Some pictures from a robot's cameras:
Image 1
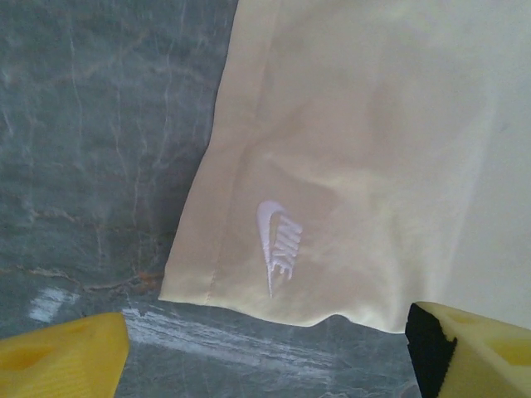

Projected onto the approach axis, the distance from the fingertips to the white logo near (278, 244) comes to 0.067 m.
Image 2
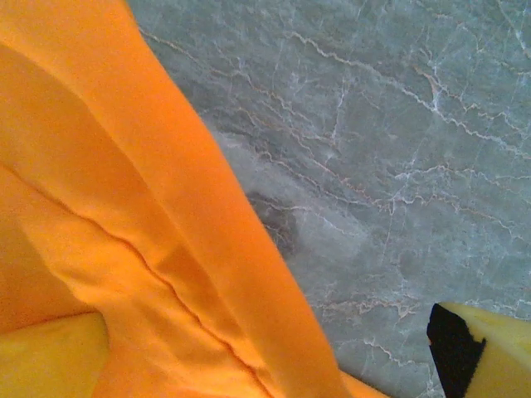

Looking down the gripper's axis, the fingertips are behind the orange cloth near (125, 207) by 0.011 m.
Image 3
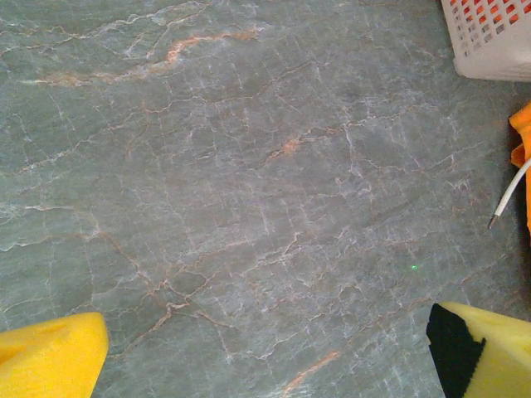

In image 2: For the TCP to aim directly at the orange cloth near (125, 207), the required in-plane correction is 0.040 m to the left and 0.030 m up.
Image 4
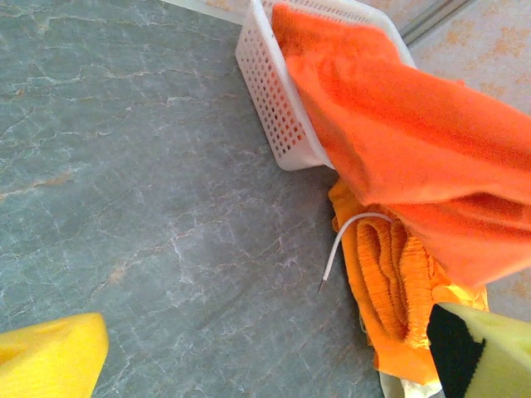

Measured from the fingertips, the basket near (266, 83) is 0.363 m away.
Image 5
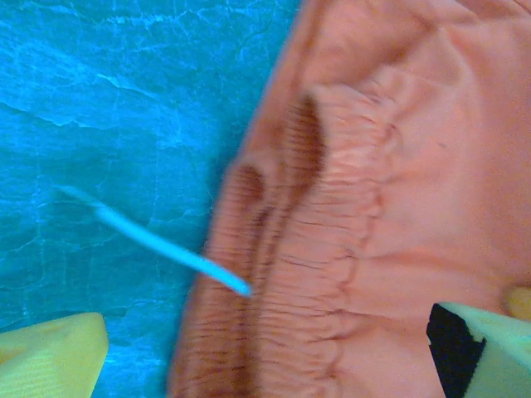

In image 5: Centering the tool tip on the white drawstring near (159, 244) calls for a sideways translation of 0.049 m to the left.
